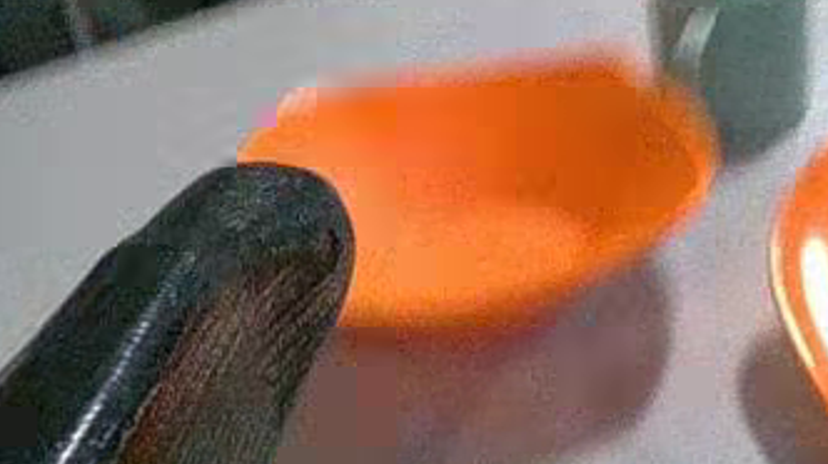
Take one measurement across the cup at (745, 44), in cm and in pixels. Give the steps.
Physical span: about 7.2 cm
Edges: (654, 44), (806, 44)
Span in the image = 806 - 654 = 152 px
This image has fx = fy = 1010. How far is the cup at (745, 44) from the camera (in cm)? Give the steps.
Depth = focal length * physical span / span in the image = 1010 * 7.2 / 152 = 47.8 cm
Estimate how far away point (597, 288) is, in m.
0.380
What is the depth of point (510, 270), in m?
0.390
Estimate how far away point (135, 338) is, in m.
0.066
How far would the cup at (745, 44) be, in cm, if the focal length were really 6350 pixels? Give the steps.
Depth = focal length * physical span / span in the image = 6350 * 7.2 / 152 = 300.8 cm
